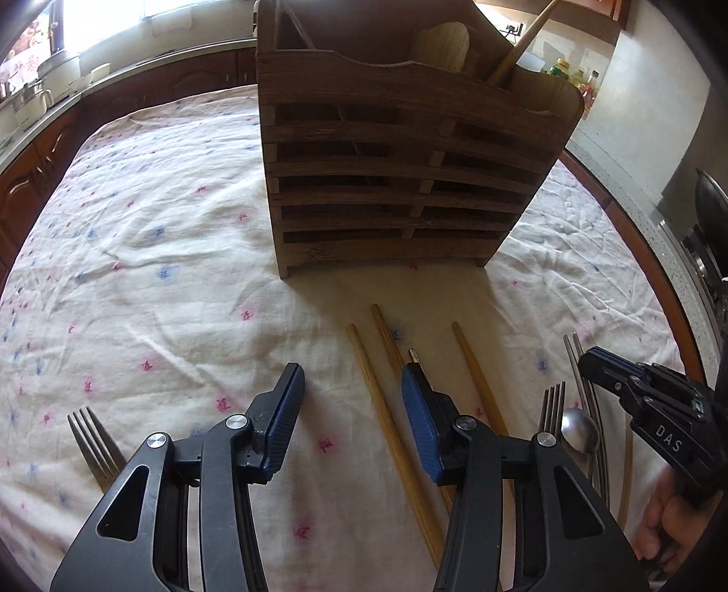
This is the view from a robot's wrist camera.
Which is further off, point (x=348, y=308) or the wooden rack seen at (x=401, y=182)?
point (x=348, y=308)
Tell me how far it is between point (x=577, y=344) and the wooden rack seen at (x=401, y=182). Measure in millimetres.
174 millimetres
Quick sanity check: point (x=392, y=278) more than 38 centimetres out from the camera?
no
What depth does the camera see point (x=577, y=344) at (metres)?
0.156 metres
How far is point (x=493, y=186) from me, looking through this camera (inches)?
4.7 inches
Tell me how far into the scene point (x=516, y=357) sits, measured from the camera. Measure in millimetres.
144 millimetres
